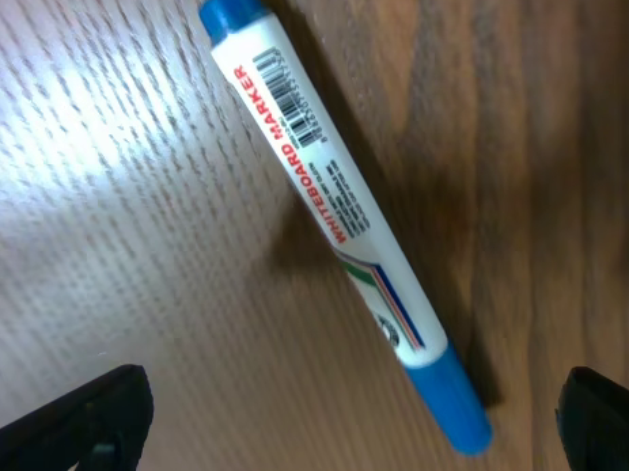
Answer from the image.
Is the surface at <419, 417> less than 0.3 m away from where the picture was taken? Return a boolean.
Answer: true
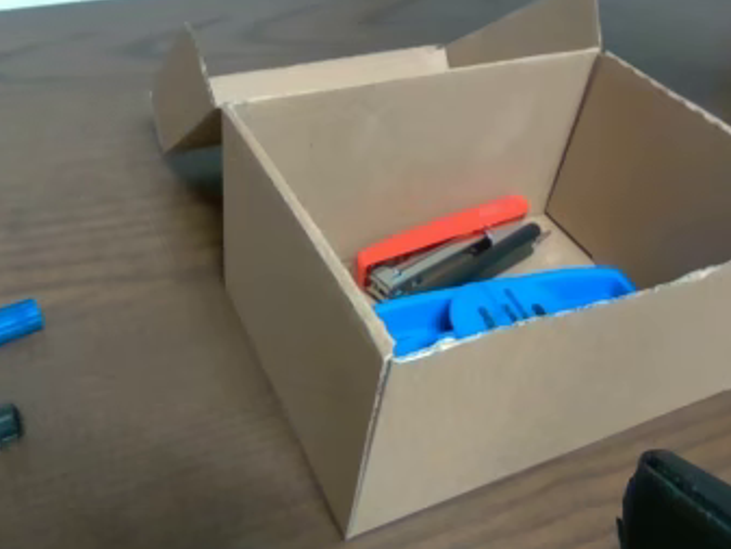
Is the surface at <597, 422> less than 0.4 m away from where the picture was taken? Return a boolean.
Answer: true
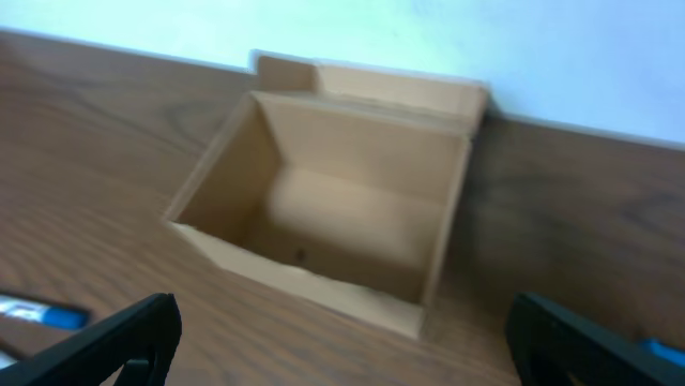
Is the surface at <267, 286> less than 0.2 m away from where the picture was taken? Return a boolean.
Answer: false
